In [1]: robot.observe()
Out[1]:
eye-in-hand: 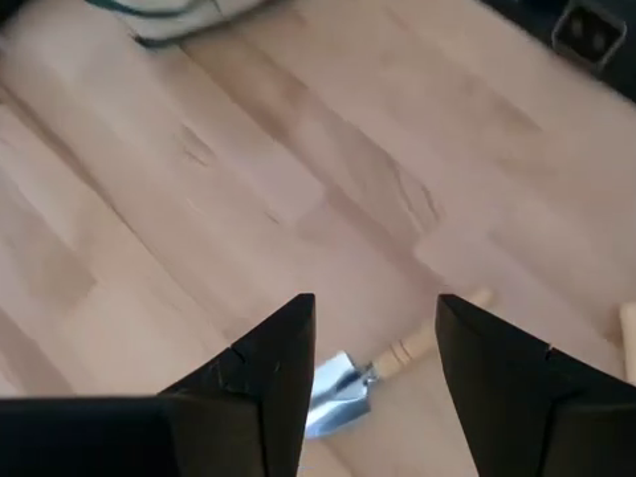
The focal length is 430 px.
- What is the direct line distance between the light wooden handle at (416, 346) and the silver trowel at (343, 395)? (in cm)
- about 5.9 centimetres
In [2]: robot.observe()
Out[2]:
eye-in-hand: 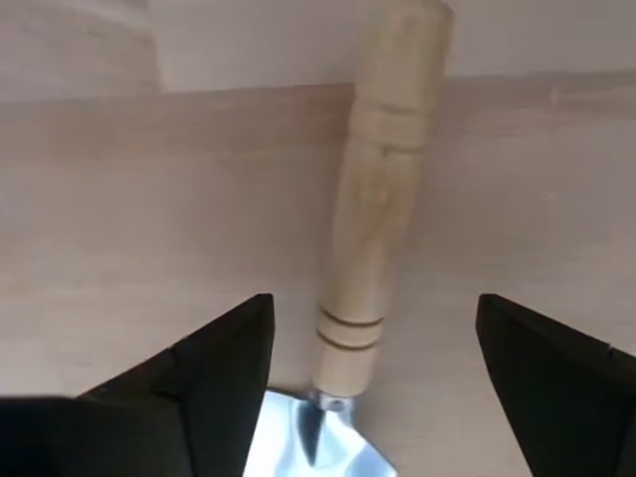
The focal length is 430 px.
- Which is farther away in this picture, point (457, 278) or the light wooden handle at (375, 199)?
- point (457, 278)
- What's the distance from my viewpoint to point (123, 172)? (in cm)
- about 11.6 centimetres
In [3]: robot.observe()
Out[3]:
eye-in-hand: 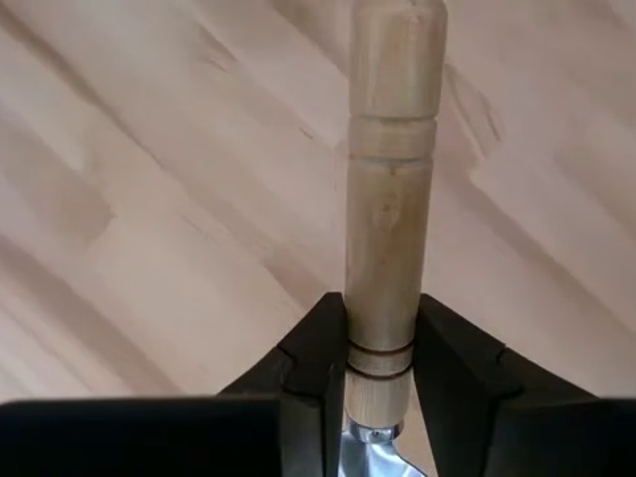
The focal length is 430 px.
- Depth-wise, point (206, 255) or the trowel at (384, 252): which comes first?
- the trowel at (384, 252)
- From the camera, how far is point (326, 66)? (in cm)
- about 29.0 centimetres
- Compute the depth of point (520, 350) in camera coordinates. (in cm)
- about 28.3 centimetres
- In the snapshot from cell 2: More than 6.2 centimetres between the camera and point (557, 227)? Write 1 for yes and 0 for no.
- 1
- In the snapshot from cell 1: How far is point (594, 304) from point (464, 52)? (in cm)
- about 21.5 centimetres
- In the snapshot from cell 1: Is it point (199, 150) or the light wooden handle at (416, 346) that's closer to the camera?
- the light wooden handle at (416, 346)
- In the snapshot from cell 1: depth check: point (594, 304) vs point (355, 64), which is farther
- point (355, 64)
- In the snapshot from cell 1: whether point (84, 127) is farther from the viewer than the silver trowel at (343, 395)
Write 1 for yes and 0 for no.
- 1
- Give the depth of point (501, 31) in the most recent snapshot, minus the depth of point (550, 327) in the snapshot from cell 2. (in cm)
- 19.4 centimetres
